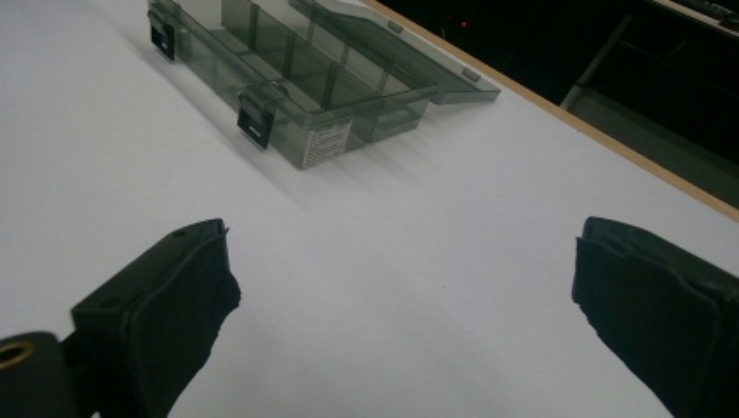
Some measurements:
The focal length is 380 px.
Of the two, the surface at (253,63) and the surface at (396,350), the one nearest the camera is the surface at (396,350).
The real-world distance between the surface at (396,350) and the surface at (450,263) is approximately 6.8 cm.
The picture puts the surface at (612,133) at a depth of 155.8 cm.
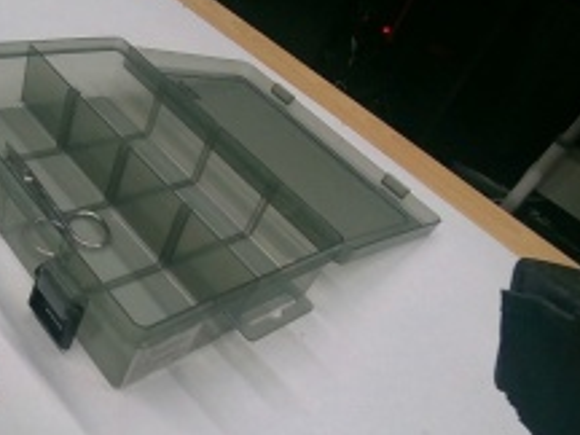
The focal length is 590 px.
Of the two, the surface at (79,243) and the surface at (578,388), the one nearest the camera is the surface at (578,388).
The real-world distance between the surface at (46,55) and the surface at (449,326) is approximately 27.8 cm.
The picture puts the surface at (46,55) at a depth of 32.1 cm.
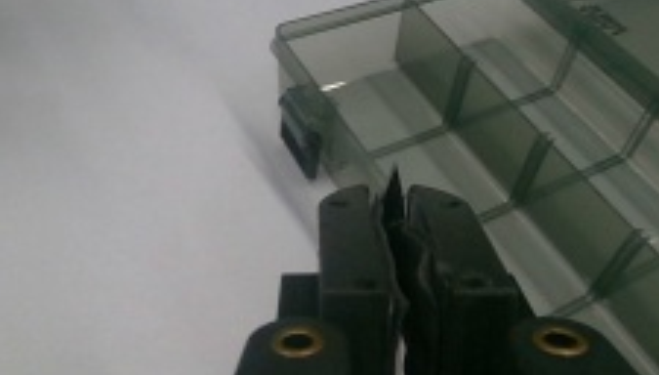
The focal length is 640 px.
Of the two, the surface at (282,147) and the surface at (396,212), the one nearest the camera is the surface at (396,212).
The real-world distance between the surface at (244,142) and the surface at (118,13) is approximately 11.1 cm.
The picture puts the surface at (118,13) at a depth of 32.6 cm.
